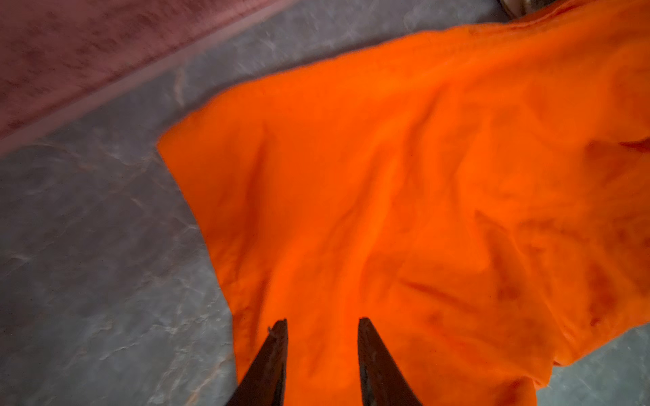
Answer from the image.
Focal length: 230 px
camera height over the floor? The lens's height over the floor is 213mm.
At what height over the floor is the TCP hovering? The tool tip's height over the floor is 111mm.
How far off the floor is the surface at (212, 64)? Relative to the floor, the height of the surface at (212, 64) is 0mm.
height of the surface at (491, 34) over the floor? Relative to the floor, the height of the surface at (491, 34) is 38mm.
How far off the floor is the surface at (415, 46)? Measured up from the floor, the surface at (415, 46) is at 33mm.
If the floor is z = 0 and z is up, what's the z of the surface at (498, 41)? The surface at (498, 41) is 36mm above the floor.
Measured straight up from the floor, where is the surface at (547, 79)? Measured up from the floor, the surface at (547, 79) is at 18mm.
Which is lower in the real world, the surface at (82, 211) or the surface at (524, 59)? Of the surface at (82, 211) and the surface at (524, 59), the surface at (82, 211) is lower.
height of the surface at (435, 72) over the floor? Measured up from the floor, the surface at (435, 72) is at 18mm.
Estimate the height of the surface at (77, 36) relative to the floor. Measured up from the floor, the surface at (77, 36) is at 32mm.
